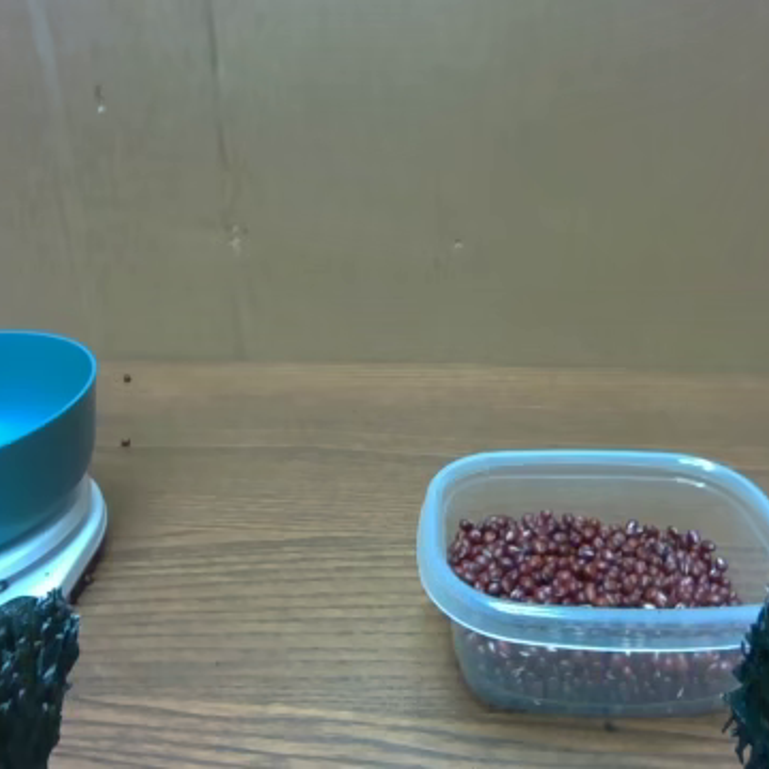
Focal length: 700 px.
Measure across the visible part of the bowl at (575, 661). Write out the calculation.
Real span ≈ 12.2 cm
Edge pixels: (614, 451), (614, 716)
Span in pixels = 716 - 451 = 265 px
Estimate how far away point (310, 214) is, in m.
0.579
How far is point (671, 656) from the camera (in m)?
0.256
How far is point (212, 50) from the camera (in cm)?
52.7
